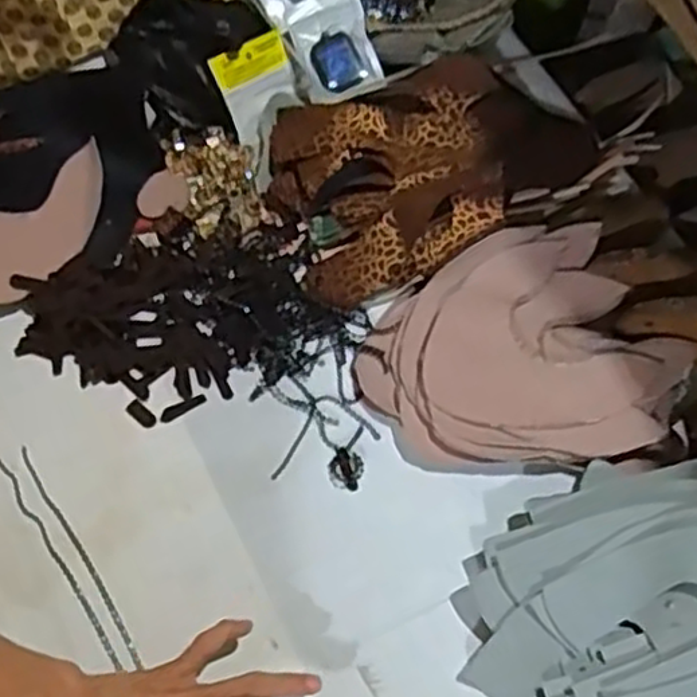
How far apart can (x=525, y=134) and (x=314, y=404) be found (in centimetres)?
29.6

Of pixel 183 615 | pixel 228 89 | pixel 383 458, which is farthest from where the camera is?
pixel 228 89

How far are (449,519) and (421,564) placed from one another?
4.4 centimetres

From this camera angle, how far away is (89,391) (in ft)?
2.295

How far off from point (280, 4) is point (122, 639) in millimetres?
591

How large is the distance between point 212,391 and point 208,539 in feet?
0.418

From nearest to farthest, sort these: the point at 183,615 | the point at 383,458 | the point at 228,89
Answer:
the point at 183,615 < the point at 383,458 < the point at 228,89

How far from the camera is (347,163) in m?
0.743

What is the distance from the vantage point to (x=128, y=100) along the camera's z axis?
0.792 metres

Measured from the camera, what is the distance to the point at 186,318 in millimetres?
737

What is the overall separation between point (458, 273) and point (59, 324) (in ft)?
1.111

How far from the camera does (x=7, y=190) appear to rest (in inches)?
30.22

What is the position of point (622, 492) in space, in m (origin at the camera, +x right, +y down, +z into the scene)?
(0.201, 0.108, 0.649)

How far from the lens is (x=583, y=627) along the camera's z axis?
23.97 inches

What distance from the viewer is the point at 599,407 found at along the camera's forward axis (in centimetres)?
68.9

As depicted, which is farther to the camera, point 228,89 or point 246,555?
point 228,89

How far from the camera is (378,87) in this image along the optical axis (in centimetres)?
78.1

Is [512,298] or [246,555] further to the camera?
[512,298]

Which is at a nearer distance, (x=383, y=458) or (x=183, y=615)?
(x=183, y=615)

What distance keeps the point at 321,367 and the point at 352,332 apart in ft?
0.139

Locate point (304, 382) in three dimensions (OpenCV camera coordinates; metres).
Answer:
(-0.038, 0.029, 0.723)

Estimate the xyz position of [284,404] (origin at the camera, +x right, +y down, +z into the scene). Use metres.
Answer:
(-0.054, 0.047, 0.712)

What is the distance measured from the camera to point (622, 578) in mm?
609
